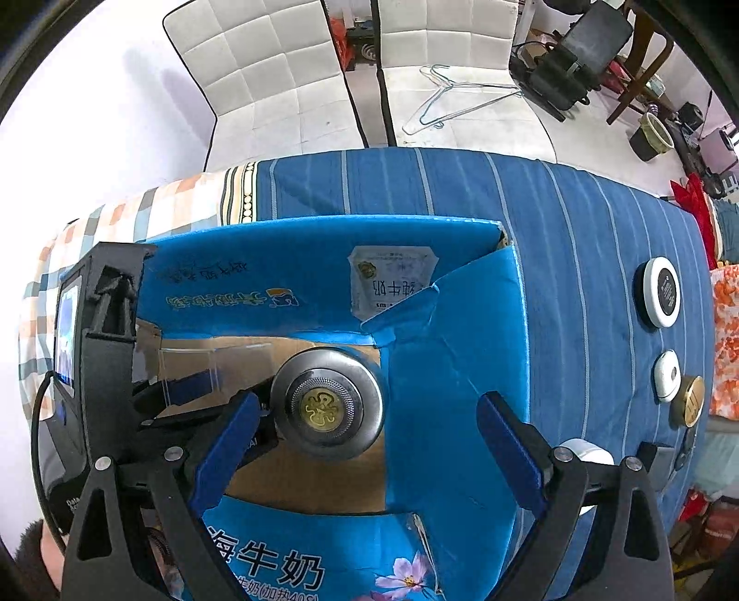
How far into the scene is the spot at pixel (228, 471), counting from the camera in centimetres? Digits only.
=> 7.7
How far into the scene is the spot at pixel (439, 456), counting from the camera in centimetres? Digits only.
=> 13.9
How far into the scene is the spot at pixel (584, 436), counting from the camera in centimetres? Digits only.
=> 18.2
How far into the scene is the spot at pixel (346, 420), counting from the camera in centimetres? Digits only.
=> 14.4
